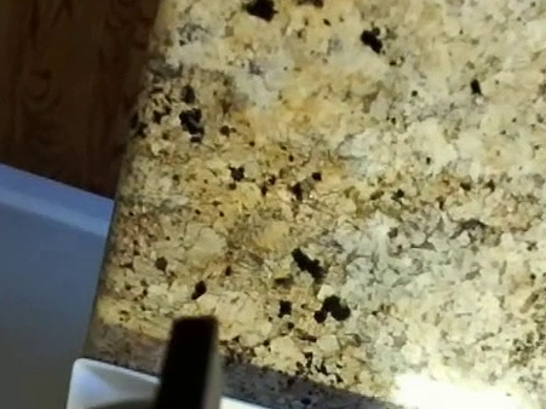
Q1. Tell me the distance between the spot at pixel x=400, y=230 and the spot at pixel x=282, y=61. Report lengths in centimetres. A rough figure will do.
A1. 15 centimetres

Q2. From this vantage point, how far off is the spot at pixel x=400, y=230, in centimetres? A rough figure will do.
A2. 65 centimetres

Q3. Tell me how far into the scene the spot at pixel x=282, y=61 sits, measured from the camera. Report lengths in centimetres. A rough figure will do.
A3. 63 centimetres

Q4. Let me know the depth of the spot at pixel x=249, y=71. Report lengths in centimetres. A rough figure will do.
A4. 64 centimetres

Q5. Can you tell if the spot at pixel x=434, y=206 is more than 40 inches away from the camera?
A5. no

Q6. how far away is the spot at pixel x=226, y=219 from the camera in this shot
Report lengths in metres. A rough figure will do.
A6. 0.67 metres

